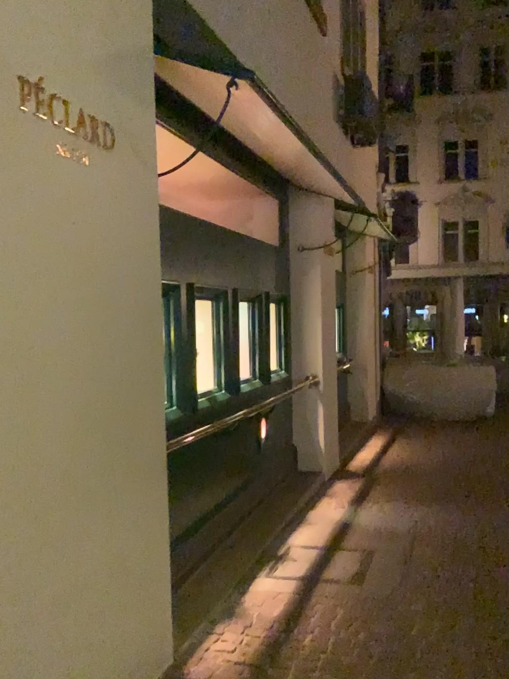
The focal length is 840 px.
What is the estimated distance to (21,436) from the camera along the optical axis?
2477 mm

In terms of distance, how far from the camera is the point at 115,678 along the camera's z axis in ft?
10.1

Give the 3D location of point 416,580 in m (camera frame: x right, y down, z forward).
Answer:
(0.92, 1.37, 4.73)

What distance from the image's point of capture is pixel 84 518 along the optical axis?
9.41 feet

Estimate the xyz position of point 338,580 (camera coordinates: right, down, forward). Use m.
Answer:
(0.47, 1.36, 4.70)

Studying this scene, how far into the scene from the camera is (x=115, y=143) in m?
3.24

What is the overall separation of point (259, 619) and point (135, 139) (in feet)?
7.86

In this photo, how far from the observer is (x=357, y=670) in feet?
12.0

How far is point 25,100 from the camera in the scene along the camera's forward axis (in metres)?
2.52

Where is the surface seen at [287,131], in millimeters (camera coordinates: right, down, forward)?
(182, -1164, 4724)

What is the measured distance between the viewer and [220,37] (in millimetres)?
4383

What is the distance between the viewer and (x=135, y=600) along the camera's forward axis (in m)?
3.34

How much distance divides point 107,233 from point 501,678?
253 cm

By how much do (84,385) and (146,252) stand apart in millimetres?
830

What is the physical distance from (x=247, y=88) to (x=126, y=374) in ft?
5.58

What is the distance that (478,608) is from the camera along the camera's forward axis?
14.4 ft
